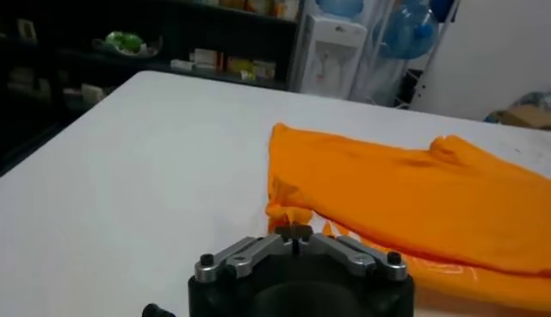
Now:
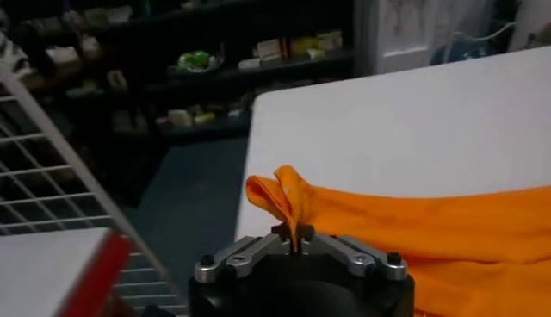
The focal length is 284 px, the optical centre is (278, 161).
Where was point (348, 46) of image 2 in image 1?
[279, 80]
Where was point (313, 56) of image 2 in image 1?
[244, 77]
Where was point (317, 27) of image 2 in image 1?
[256, 54]
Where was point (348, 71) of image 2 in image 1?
hidden
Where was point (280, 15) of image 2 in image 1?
[225, 31]
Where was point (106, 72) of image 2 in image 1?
[16, 18]
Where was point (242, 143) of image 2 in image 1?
hidden
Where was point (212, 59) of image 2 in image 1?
[144, 46]
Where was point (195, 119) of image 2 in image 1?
hidden
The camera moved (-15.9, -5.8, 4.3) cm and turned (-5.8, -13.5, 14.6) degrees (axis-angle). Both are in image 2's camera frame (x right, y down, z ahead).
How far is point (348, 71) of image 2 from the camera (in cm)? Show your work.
In image 1: hidden, so can't triangulate
Depth ≈ 188.9 cm
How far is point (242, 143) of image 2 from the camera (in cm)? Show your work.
In image 1: hidden, so can't triangulate
Depth ≈ 195.1 cm
